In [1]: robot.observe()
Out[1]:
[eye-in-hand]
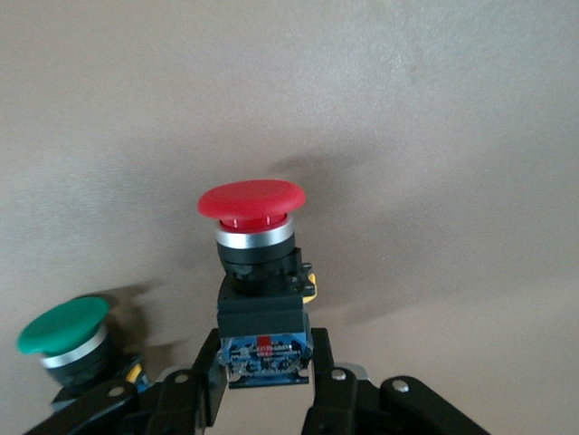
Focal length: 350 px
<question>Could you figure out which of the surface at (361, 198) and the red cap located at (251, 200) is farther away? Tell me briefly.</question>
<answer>The surface at (361, 198) is deeper.</answer>
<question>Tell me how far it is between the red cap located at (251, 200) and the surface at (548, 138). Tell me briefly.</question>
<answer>Best guess: 13.9 cm.</answer>
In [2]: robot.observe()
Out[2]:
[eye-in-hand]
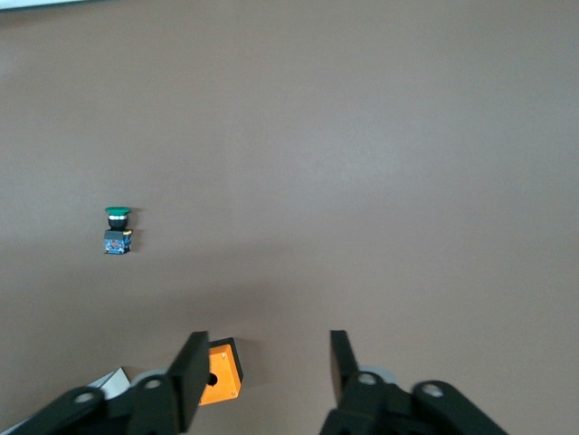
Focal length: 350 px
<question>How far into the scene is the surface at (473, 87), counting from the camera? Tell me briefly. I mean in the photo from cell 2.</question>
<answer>Somewhere near 57.9 cm.</answer>
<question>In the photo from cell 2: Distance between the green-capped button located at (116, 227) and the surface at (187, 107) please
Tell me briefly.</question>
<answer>About 23.8 cm, straight-line.</answer>
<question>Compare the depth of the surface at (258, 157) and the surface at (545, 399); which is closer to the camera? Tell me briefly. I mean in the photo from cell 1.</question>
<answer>The surface at (258, 157), it seems.</answer>
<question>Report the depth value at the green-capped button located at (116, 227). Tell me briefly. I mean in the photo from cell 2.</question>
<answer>It's roughly 59.1 cm from the lens.</answer>
